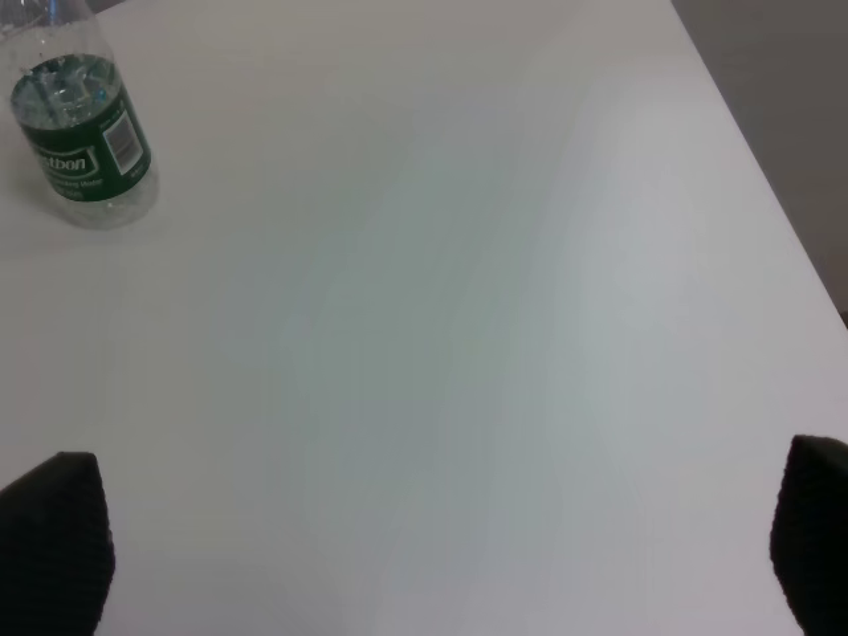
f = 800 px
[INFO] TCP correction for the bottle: 179 mm to the left, 30 mm up
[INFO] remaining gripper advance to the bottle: 311 mm
